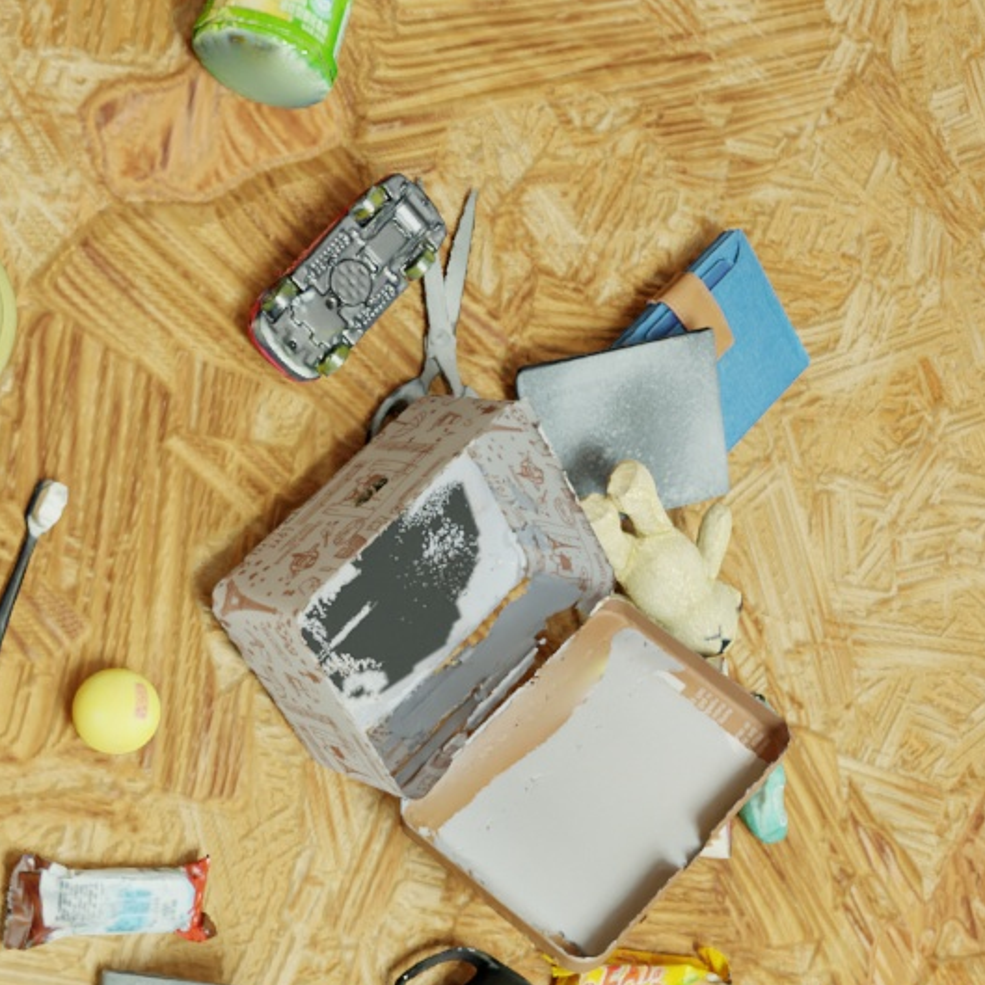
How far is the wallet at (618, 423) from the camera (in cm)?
95.7
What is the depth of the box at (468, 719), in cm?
86.7
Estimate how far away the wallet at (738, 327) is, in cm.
100.7
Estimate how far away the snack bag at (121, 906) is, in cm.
81.0
